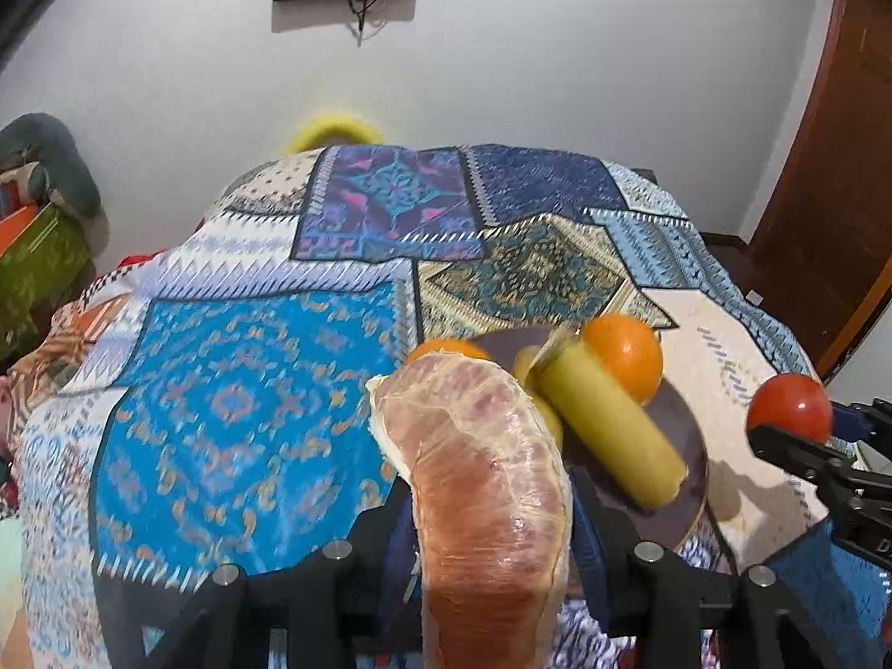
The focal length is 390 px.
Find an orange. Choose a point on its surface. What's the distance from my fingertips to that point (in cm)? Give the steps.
Where the fingertips would meet: at (495, 479), depth ~ 13.1 cm
Orange: at (627, 347), depth ~ 22.3 cm
Ahead = object depth - fingertip depth = 22.3 - 13.1 = 9.2 cm
Right of the fingertips ~ 7.8 cm
Down from the fingertips ~ -5.2 cm
Total distance = sqrt(ahead**2 + right**2 + down**2) = sqrt(9.2**2 + 7.8**2 + (-5.2)**2) = 13.1 cm
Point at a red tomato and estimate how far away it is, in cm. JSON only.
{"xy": [793, 401], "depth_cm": 14.5}
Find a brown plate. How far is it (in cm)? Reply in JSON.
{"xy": [665, 524], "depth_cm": 19.9}
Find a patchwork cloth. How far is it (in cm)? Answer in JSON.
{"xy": [206, 436], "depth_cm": 19.0}
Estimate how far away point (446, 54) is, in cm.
86.4
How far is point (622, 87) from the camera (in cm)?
107.4
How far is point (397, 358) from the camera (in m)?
0.27
